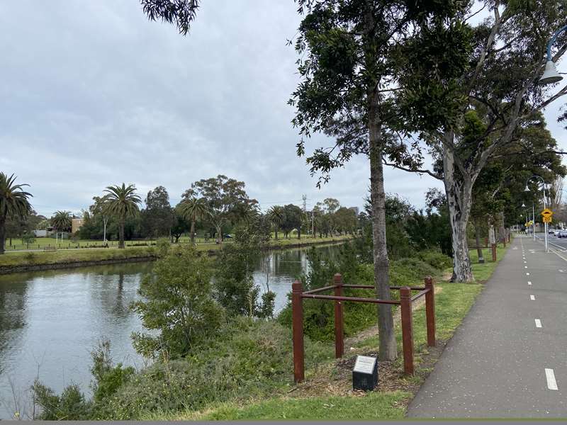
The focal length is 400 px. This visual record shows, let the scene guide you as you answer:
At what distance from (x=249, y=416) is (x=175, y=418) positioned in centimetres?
109

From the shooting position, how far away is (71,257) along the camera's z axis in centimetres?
4466

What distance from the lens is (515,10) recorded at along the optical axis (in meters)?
12.9

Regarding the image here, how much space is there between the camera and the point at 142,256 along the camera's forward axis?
51812 millimetres

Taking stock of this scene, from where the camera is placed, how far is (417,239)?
26.6 m

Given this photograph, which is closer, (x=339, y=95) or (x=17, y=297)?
(x=339, y=95)

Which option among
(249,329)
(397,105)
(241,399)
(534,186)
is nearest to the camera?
(241,399)

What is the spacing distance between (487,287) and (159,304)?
37.4 feet

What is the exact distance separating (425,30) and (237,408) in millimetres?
5728

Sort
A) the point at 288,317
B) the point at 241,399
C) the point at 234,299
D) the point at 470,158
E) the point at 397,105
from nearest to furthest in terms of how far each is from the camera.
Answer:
1. the point at 241,399
2. the point at 397,105
3. the point at 288,317
4. the point at 234,299
5. the point at 470,158

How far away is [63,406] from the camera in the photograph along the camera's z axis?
23.0 ft

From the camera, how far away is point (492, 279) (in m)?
16.8

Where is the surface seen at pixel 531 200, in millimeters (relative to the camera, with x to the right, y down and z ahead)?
(23853, -1194, 38594)

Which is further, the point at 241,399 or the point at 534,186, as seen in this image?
the point at 534,186

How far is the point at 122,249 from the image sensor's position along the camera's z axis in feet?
168

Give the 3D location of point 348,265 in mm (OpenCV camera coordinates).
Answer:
(2317, 1912, 14320)

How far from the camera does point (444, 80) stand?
240 inches

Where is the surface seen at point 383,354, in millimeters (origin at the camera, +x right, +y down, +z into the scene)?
(1521, 2155, 6078)

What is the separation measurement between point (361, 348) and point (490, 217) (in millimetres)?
20244

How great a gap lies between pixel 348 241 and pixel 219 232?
1981 inches

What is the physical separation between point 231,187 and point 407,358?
6598 centimetres

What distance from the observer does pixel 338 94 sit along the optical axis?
631cm

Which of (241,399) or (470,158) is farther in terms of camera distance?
(470,158)
